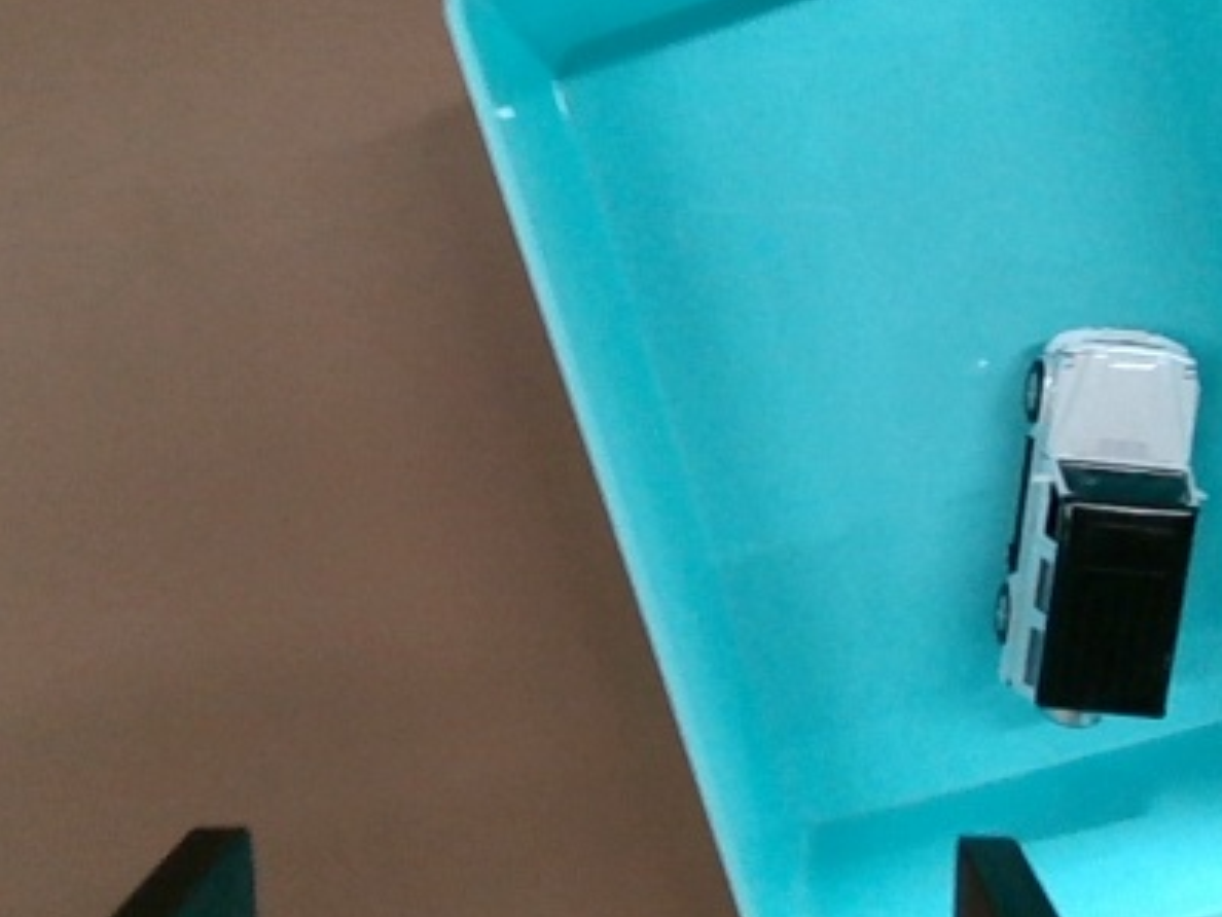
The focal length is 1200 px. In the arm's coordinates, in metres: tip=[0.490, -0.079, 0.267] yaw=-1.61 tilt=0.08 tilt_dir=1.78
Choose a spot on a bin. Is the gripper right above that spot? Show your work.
Bin: pixel (631, 520)
Going straight down, the gripper lands at: (715, 491)
Error right in the picture ≈ -0.019 m
Error up in the picture ≈ 0.008 m (measured in the arm's xy plane; from this camera angle, the point appears below the landing spot)
Picture right, in the arm's axes = (cos(yaw), sin(yaw)) = (cos(-1.61), sin(-1.61)) = (-0.039, -0.999)
Picture up, in the arm's axes = (-sin(yaw), cos(yaw)) = (0.999, -0.039)
Move = error right × picture right + error up × picture up = -0.019 × (-0.039, -0.999) + 0.008 × (0.999, -0.039) = (0.009, 0.019) m
New position = tip + move = (0.490, -0.079) + (0.009, 0.019) = (0.499, -0.060) m
Distance to move = √(0.009² + 0.019²) = 0.021 m
Lined up (within 0.02 m)? 0.021 ≥ 0.02, so no
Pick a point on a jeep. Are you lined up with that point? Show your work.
Jeep: pixel (1106, 526)
Going straight down, the gripper lands at: (715, 491)
Error right in the picture ≈ 0.126 m
Error up in the picture ≈ -0.001 m
Picture right, in the arm's axes = (cos(yaw), sin(yaw)) = (cos(-1.61), sin(-1.61)) = (-0.039, -0.999)
Picture up, in the arm's axes = (-sin(yaw), cos(yaw)) = (0.999, -0.039)
Move = error right × picture right + error up × picture up = 0.126 × (-0.039, -0.999) + (-0.001) × (0.999, -0.039) = (-0.006, -0.126) m
New position = tip + move = (0.490, -0.079) + (-0.006, -0.126) = (0.484, -0.205) m
Distance to move = √((-0.006)² + (-0.126)²) = 0.126 m
Lined up (within 0.02 m)? 0.126 ≥ 0.02, so no
